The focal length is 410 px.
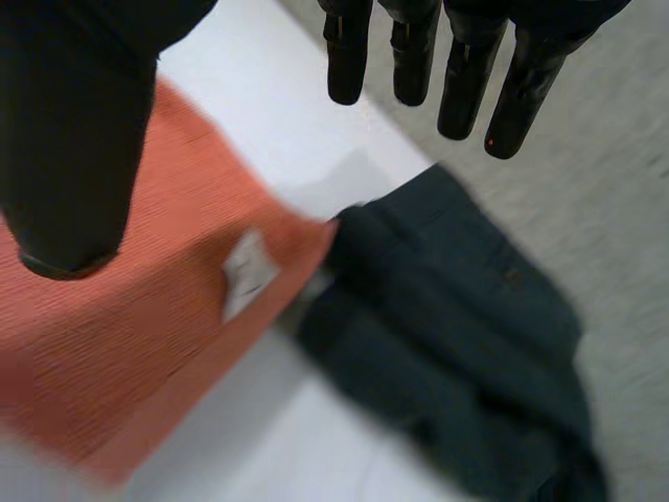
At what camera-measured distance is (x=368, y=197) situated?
0.41 m

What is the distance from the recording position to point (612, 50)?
1.599 feet

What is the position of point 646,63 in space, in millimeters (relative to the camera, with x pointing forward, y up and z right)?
(480, 217, 371)

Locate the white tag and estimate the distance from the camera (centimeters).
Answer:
(249, 272), 23.9 centimeters

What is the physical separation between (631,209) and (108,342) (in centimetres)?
62.3

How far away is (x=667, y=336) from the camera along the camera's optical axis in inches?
22.96

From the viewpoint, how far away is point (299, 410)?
21.2 centimetres

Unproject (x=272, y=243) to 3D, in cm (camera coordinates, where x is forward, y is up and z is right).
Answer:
(26.5, 0.3, -3.8)

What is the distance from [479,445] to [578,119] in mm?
476

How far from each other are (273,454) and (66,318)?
10.8 centimetres

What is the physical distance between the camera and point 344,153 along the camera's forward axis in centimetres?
43.8

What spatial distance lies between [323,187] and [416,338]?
0.559ft

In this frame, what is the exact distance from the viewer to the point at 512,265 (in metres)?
0.35

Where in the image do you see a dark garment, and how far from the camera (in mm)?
[460,346], 241 mm

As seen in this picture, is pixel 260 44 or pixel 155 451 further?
pixel 260 44

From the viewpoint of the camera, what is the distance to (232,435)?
0.600 feet

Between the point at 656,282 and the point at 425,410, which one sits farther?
the point at 656,282

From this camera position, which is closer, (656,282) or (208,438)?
(208,438)

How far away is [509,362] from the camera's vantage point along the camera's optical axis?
9.65 inches
